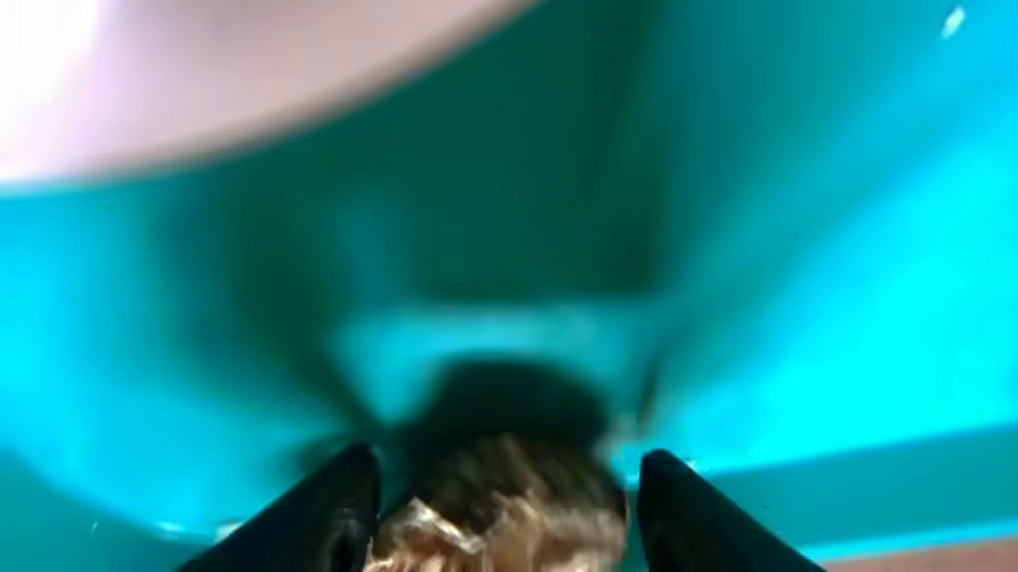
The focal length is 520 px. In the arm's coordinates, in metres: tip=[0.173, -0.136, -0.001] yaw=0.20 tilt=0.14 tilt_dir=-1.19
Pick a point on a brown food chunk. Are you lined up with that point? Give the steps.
Brown food chunk: at (501, 509)
Going straight down, the gripper lands at: (506, 470)
Offset right in the image ≈ -0.001 m
Offset up in the image ≈ 0.001 m
Image right, in the arm's axes = (cos(yaw), sin(yaw)) = (cos(0.20), sin(0.20)) = (0.980, 0.199)
Image up, in the arm's axes = (-sin(yaw), cos(yaw)) = (-0.199, 0.980)
Move = offset right * image right + offset up * image up = -0.001 * (0.980, 0.199) + 0.001 * (-0.199, 0.980) = (-0.001, 0.001) m
Target = tip + move = (0.173, -0.136) + (-0.001, 0.001) = (0.172, -0.135) m
Length of the move = sqrt((-0.001)^2 + 0.001^2) = 0.001 m
Lined up (within 0.02 m)? 0.001 < 0.02, so yes
